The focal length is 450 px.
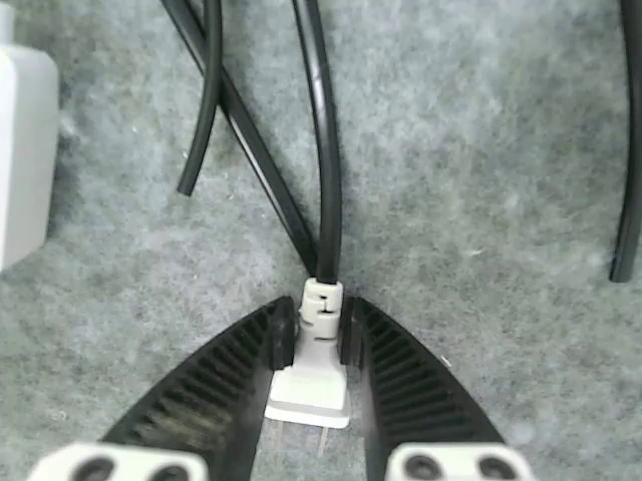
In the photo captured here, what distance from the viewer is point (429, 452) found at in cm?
7.5

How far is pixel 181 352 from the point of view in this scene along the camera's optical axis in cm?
13.6

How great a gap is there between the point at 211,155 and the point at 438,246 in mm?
65

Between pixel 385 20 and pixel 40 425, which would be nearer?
pixel 385 20

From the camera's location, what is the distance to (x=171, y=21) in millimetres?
109

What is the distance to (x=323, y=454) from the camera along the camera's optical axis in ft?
0.48

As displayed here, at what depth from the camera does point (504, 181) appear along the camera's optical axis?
113 mm

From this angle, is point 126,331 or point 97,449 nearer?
point 97,449

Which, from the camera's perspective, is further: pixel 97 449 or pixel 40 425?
pixel 40 425

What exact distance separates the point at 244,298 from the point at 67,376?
59mm

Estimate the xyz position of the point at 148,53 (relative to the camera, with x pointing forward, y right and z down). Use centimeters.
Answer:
(11.3, -4.1, -4.5)

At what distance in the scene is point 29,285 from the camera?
0.13 meters

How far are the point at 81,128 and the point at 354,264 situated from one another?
8.1cm

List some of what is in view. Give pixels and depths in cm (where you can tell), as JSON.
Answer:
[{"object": "white two-prong plug", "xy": [309, 385], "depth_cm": 12.6}, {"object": "black cord", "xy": [324, 150]}]

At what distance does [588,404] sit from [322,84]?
11.5 centimetres

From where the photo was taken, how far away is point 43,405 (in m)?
0.14

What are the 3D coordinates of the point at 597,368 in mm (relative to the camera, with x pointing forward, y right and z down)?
(126, 78, 37)

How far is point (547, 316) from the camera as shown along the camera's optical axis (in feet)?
0.40
